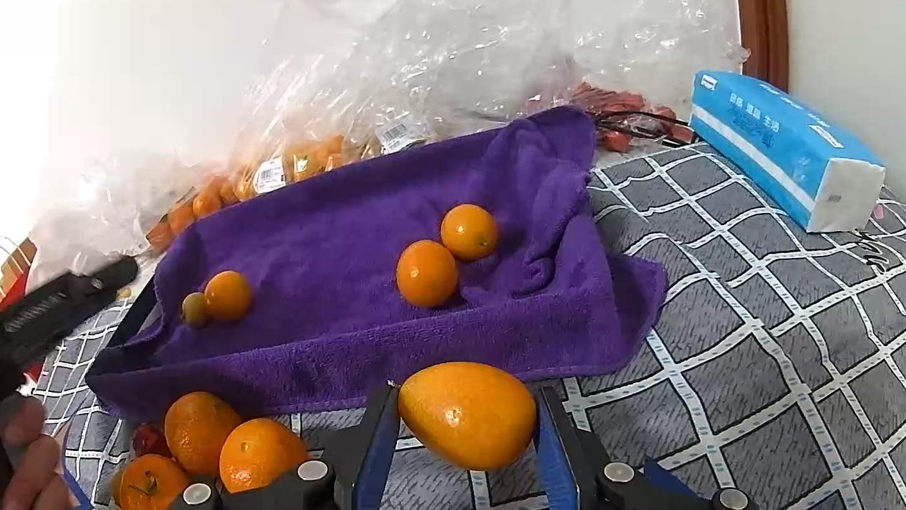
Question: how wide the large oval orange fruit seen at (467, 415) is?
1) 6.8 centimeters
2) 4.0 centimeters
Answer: 2

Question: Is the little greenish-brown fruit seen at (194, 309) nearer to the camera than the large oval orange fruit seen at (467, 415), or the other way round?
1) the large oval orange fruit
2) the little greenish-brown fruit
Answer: 1

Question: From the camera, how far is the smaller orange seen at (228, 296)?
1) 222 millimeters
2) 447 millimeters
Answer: 1

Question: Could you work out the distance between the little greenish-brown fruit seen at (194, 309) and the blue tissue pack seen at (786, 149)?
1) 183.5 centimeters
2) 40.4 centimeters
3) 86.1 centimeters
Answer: 2

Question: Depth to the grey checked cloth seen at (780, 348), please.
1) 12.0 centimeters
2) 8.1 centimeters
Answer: 1

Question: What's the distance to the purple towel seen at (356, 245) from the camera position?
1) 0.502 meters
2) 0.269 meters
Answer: 2

